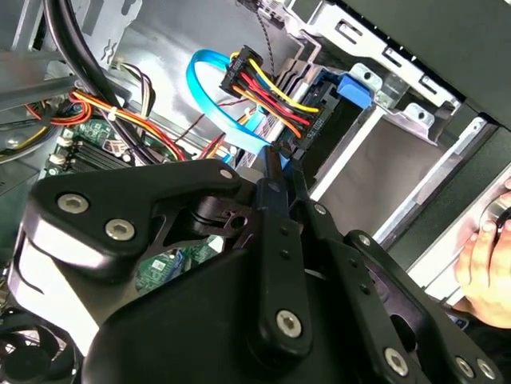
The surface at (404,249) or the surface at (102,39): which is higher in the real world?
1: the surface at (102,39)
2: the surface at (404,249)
2
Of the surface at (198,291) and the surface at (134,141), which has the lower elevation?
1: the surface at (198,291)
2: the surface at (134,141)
2
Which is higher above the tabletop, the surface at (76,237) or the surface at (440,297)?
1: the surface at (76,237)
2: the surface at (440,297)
1
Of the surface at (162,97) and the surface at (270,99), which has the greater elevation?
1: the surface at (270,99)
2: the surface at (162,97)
1
